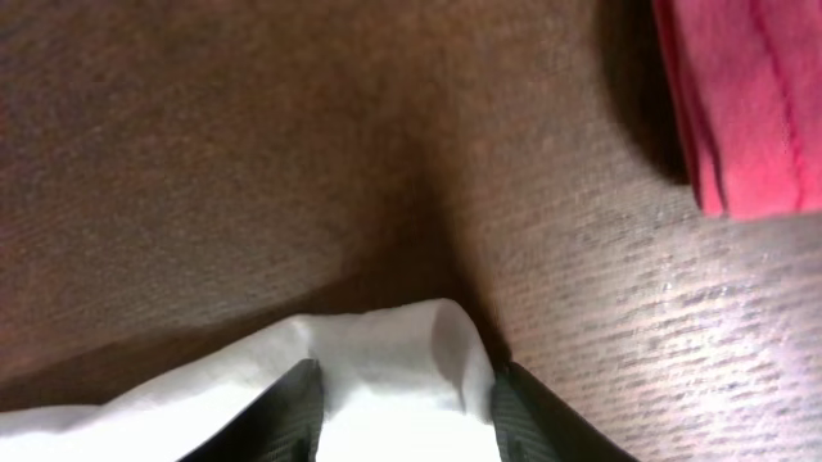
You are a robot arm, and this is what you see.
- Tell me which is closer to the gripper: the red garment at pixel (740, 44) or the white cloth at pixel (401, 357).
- Of the red garment and the white cloth, the one the claw is nearest to is the white cloth.
